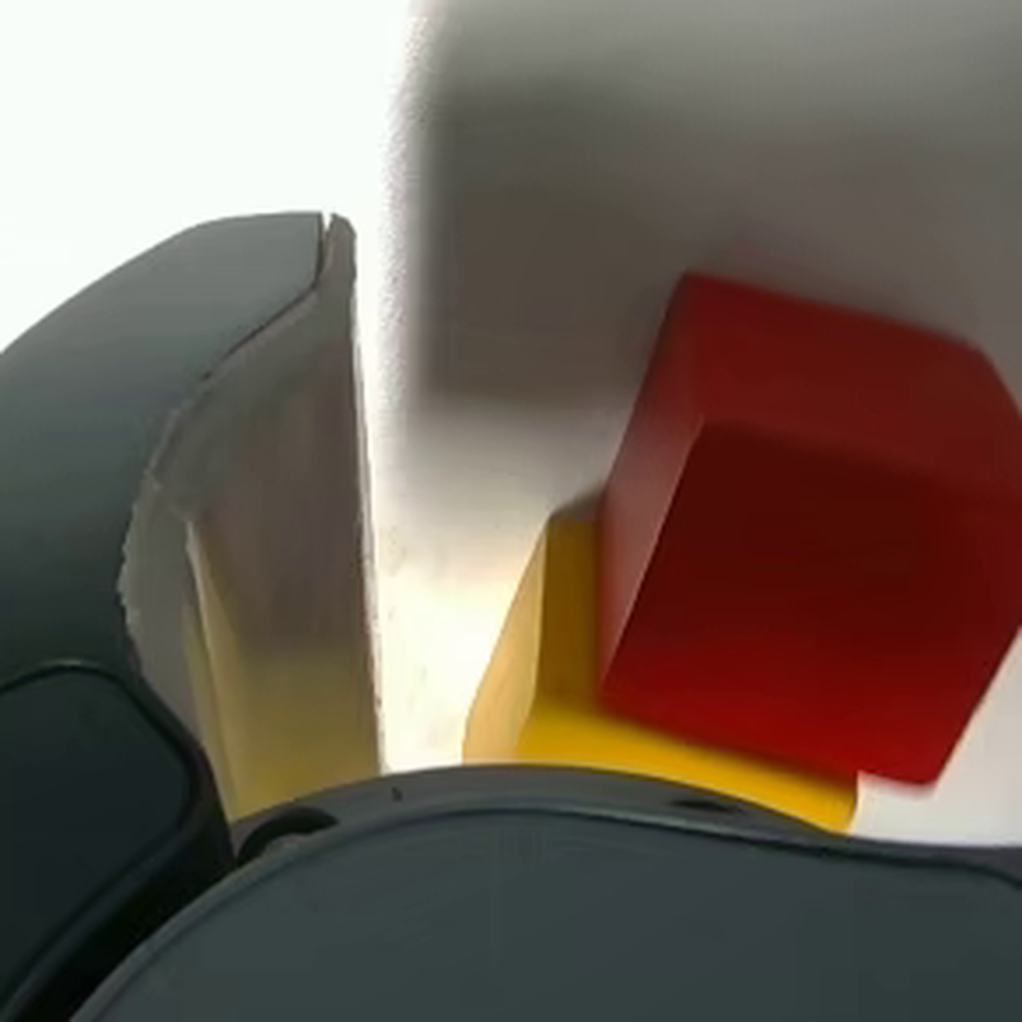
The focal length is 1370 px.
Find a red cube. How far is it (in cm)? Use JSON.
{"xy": [827, 519], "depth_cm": 14.3}
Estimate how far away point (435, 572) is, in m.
0.203
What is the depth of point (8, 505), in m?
0.086
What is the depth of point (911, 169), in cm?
16.5
